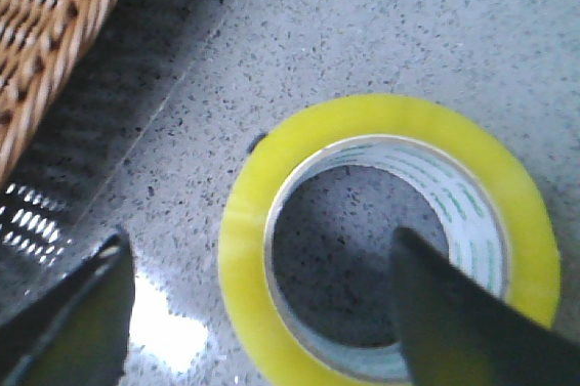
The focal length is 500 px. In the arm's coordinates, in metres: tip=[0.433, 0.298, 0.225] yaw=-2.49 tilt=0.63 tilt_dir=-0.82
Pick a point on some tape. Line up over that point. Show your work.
Tape: at (483, 197)
Going straight down, the gripper lands at: (270, 267)
Offset right in the picture: about 0.076 m
Offset up in the picture: about 0.022 m
Picture right, in the arm's axes = (cos(yaw), sin(yaw)) = (cos(-2.49), sin(-2.49)) = (-0.795, -0.606)
Picture up, in the arm's axes = (-sin(yaw), cos(yaw)) = (0.606, -0.795)
Move = offset right * picture right + offset up * picture up = 0.076 * (-0.795, -0.606) + 0.022 * (0.606, -0.795) = (-0.047, -0.064) m
Target = tip + move = (0.433, 0.298) + (-0.047, -0.064) = (0.386, 0.234) m
Distance to move = sqrt((-0.047)^2 + (-0.064)^2) = 0.079 m
Lined up before the move (within 0.02 m)? 0.079 >= 0.02, so no
